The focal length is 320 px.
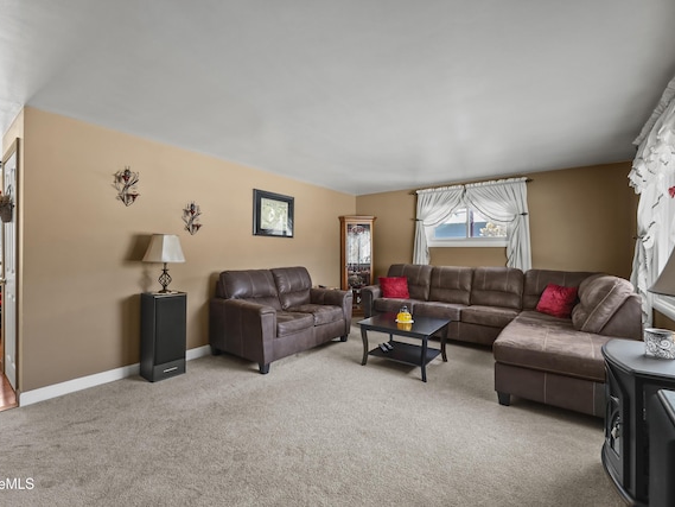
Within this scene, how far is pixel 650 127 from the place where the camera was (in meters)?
2.97

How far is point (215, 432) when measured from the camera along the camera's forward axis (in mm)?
2162

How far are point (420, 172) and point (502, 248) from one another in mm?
1811

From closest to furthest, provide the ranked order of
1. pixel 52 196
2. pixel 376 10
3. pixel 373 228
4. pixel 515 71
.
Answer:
pixel 376 10, pixel 515 71, pixel 52 196, pixel 373 228

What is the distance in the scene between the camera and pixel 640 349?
6.18 feet

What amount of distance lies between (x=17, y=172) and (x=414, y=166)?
4.34m

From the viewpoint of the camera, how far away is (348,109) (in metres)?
2.72

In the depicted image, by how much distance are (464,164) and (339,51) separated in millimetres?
3087

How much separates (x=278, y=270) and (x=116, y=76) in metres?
2.90

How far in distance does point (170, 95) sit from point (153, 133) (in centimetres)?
95

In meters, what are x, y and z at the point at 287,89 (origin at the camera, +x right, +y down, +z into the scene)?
(-0.37, -1.22, 2.35)

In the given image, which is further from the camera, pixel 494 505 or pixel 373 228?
pixel 373 228

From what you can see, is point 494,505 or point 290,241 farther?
point 290,241

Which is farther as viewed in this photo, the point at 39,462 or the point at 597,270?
the point at 597,270

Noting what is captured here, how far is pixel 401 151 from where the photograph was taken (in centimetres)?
388

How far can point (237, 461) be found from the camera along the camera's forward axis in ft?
6.16

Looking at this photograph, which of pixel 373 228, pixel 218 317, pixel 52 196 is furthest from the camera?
pixel 373 228

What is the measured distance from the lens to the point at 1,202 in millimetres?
2741

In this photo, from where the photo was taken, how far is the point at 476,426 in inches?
92.4

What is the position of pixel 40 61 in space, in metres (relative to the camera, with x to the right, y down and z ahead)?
(-1.88, -1.22, 1.93)

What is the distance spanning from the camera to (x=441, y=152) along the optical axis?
3929mm

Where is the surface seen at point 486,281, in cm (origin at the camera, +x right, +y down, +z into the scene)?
(223, 43, 488)

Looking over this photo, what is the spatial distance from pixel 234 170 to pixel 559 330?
414 cm
